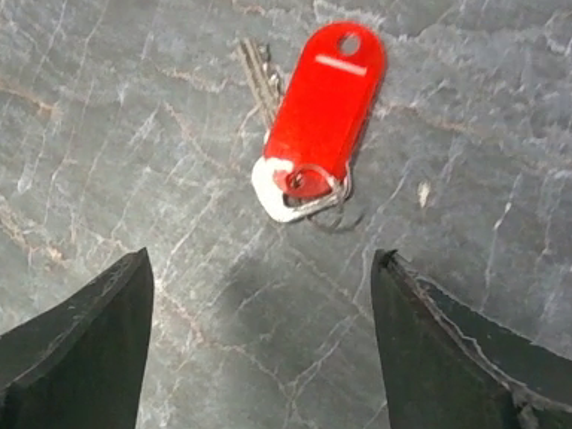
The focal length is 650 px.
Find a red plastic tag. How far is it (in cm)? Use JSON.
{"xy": [334, 82], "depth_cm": 16.9}
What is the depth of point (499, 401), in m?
0.07
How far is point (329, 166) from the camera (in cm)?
16.6
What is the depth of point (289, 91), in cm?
17.2
